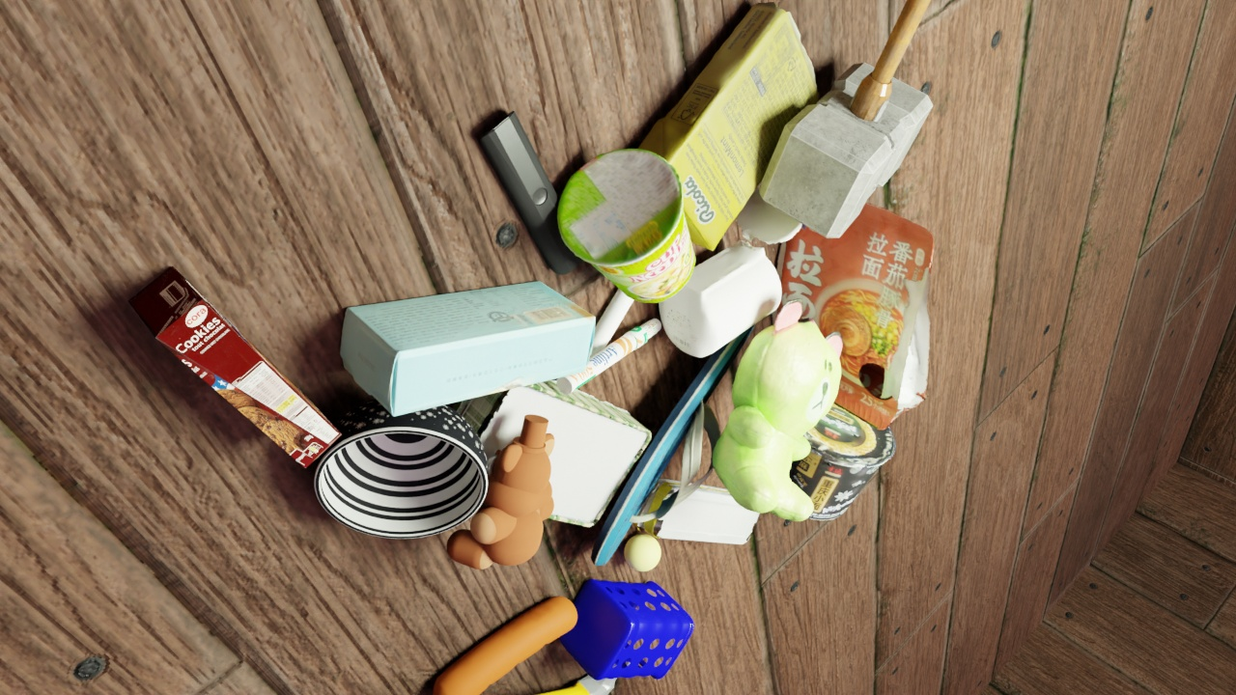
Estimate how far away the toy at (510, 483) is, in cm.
69.6
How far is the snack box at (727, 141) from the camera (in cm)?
75.4
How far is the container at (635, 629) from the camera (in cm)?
96.8
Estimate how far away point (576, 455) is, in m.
0.75
